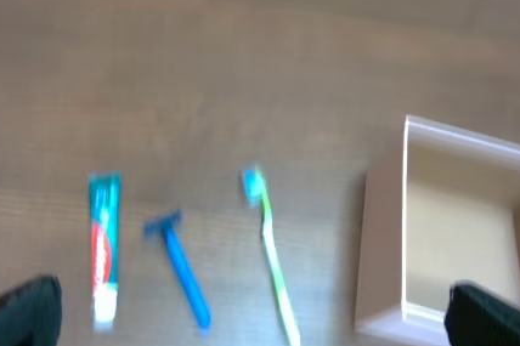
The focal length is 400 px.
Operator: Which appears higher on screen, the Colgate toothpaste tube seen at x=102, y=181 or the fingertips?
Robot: The Colgate toothpaste tube seen at x=102, y=181 is higher in the picture.
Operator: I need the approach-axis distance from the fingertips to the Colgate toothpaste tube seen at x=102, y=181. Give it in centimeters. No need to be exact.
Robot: It's 29 cm.
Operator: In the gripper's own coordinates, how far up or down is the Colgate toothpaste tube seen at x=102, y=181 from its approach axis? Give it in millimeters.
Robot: You'd move 134 mm down.
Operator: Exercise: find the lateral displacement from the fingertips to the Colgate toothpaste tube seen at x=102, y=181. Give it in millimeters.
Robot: Maybe 162 mm left.
